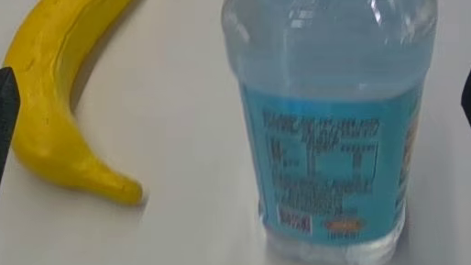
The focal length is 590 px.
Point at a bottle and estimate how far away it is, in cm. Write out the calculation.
Position in the image: (327, 18)
Endpoints: (224, 4), (433, 38)
Size in the image = sqrt((433 - 224)**2 + (38 - 4)**2) = 212 px
Real size ~ 5.8 cm
Depth = focal length * real size / size in the image = 590 * 5.8 / 212 = 16.1 cm
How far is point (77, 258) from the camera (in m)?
0.27
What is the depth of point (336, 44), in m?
0.15
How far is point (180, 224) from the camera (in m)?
0.27
